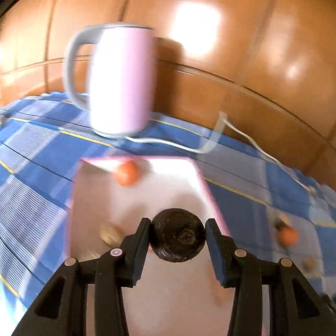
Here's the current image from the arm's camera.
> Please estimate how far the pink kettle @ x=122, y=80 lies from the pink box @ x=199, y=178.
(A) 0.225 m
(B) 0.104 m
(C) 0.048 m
(A)
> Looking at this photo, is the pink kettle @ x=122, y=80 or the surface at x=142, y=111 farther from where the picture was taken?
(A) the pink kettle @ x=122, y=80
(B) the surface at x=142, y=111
(B)
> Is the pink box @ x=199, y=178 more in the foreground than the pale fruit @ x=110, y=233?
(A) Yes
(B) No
(B)
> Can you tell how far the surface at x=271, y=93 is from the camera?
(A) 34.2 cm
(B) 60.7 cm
(A)
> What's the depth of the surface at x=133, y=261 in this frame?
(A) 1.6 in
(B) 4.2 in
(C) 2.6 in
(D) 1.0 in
(C)
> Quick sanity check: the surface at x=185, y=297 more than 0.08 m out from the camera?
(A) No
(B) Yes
(B)
